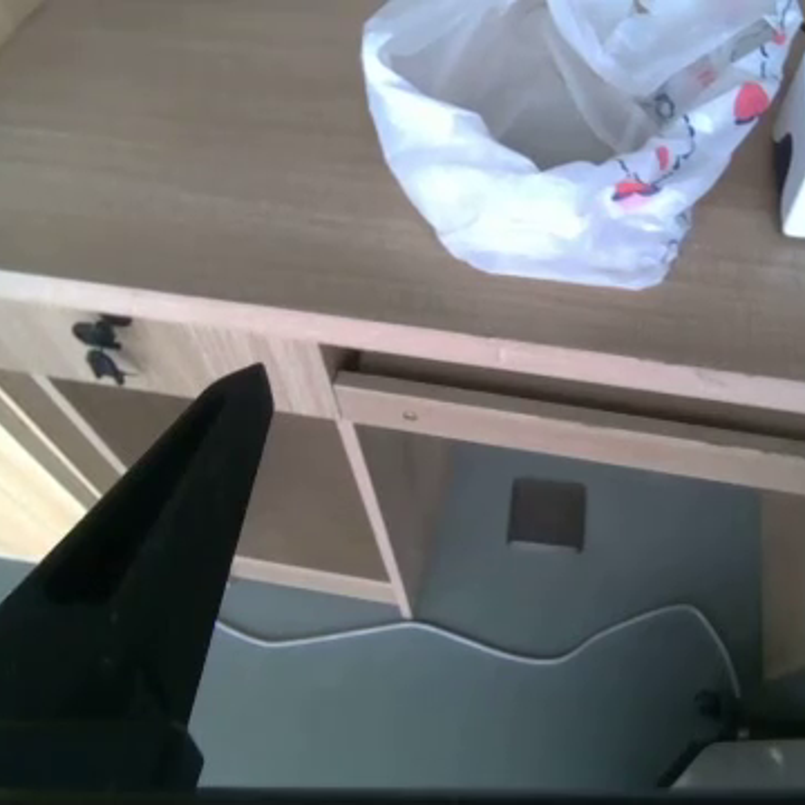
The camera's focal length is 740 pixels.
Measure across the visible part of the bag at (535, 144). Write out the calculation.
Real size ≈ 22.4 cm
Edge pixels: (381, 144), (739, 144)
Size in the image = 739 - 381 = 358 px
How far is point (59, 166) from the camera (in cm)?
51.2
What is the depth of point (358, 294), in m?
0.45
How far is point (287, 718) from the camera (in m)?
0.99
